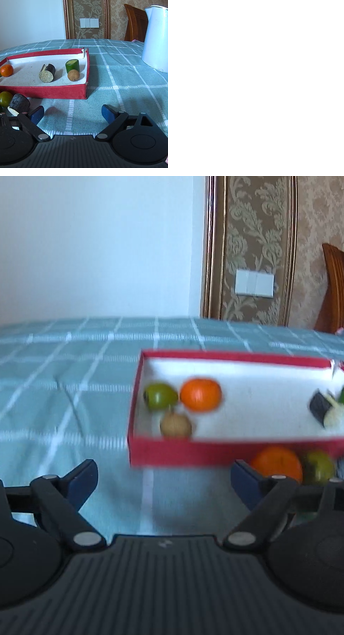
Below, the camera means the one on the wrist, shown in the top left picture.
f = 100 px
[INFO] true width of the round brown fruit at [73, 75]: 2.6 centimeters
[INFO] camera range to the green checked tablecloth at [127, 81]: 21.7 centimeters
